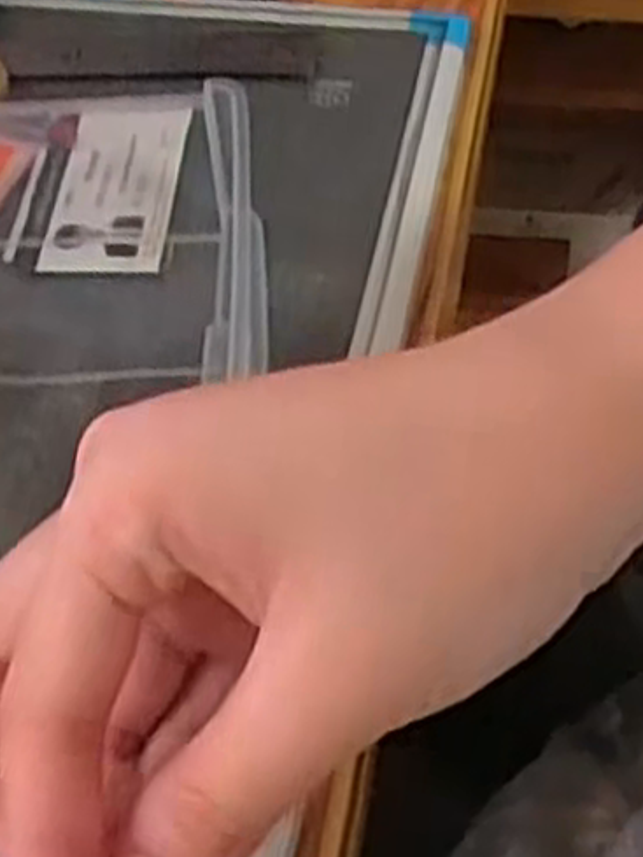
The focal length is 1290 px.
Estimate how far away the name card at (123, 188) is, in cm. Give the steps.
Edges: (132, 100), (95, 276)
Real size ≈ 6.5 cm
Apparent size = √((132 − 95)² + (276 − 100)²) = 180 px
Depth = focal length × real size / apparent size = 1290 × 6.5 / 180 = 46.6 cm
